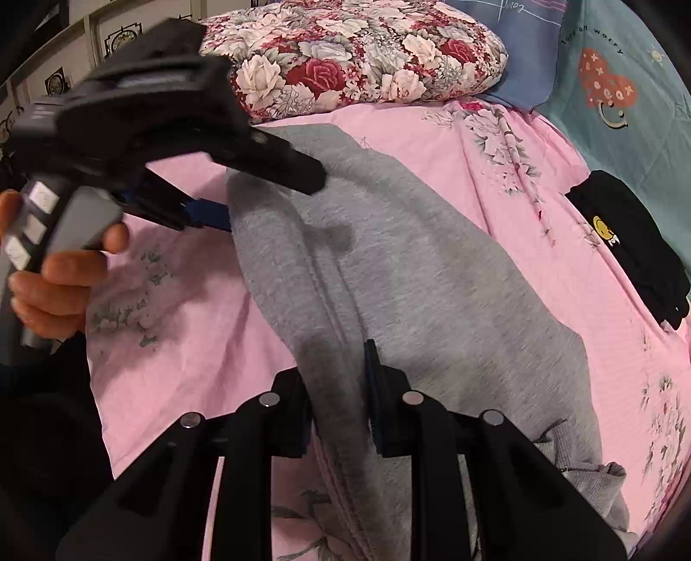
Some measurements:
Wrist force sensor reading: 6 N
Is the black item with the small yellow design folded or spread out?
It is folded into a compact bundle.
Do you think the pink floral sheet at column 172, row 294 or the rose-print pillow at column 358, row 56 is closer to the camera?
The pink floral sheet
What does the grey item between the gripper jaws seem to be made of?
Soft knit fabric
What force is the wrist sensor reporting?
6 N
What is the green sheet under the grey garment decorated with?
The sheet is pink rather than green, and it is decorated with flowers.
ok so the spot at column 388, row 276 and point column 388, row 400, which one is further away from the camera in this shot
The spot at column 388, row 276
